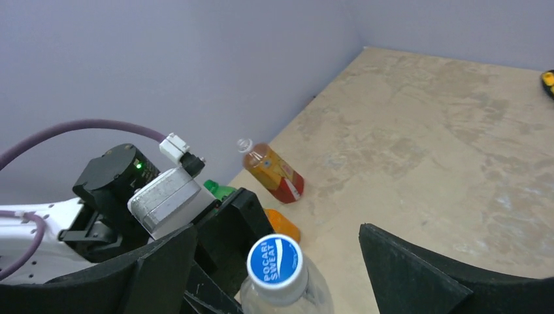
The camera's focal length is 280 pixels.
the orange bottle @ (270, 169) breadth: 2.5 inches
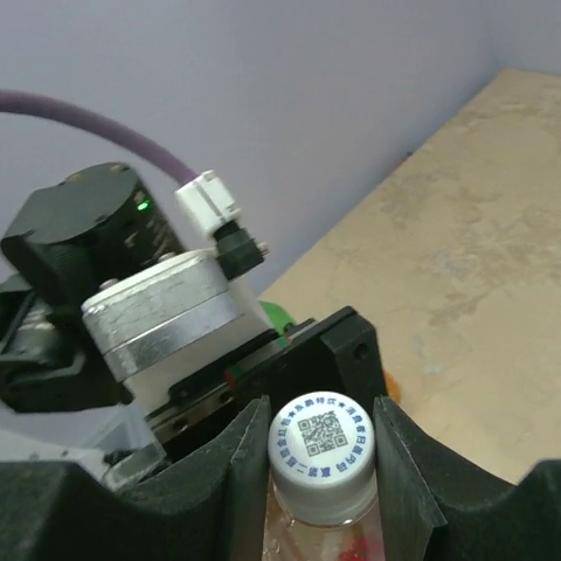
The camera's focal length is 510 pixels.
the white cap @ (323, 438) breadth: 0.7 inches
